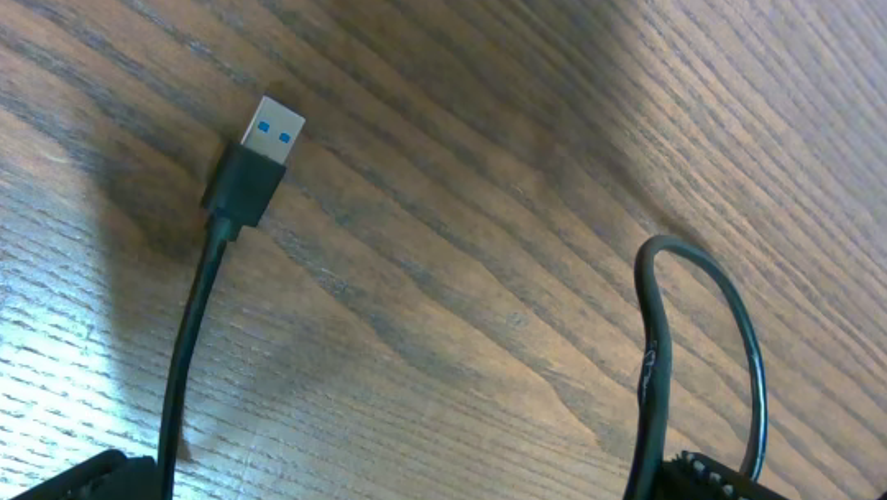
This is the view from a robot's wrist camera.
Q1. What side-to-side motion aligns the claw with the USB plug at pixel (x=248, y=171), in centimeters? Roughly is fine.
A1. left 4 centimeters

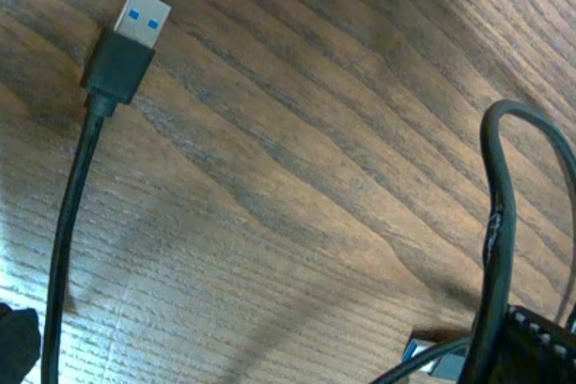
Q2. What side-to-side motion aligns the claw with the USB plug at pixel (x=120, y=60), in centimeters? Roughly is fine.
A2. left 4 centimeters

